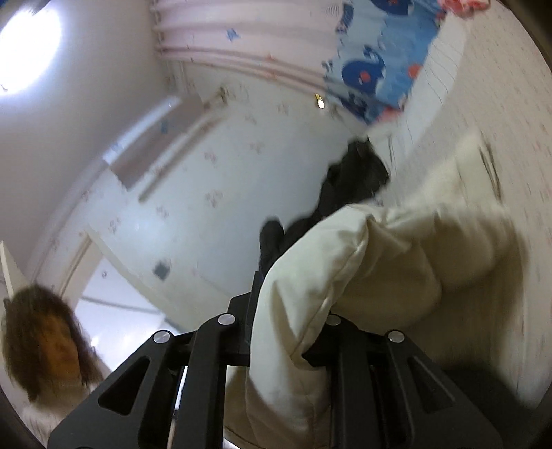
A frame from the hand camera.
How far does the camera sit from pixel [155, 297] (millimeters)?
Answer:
1106 mm
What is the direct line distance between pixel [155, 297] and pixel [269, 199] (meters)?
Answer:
0.981 m
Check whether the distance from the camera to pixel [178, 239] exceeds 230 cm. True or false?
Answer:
false
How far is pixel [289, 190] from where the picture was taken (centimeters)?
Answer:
144.6 cm
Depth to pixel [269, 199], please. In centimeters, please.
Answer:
139.8 cm
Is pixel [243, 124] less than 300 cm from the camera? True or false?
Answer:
true
